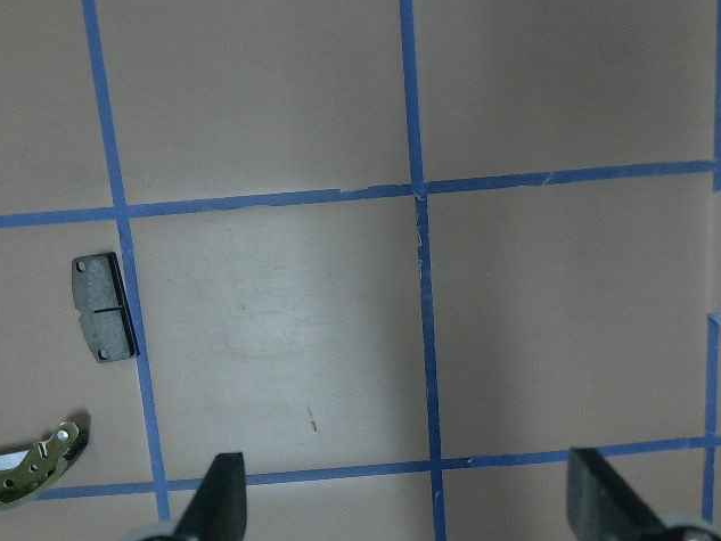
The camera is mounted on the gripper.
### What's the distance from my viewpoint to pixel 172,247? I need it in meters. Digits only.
0.433

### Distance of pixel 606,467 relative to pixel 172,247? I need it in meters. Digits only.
0.377

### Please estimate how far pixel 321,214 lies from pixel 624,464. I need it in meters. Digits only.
0.344

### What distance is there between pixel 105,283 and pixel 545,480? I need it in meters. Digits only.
0.411

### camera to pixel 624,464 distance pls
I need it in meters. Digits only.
0.465

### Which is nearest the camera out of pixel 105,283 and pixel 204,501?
pixel 204,501

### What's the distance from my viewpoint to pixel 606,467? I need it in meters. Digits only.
0.131

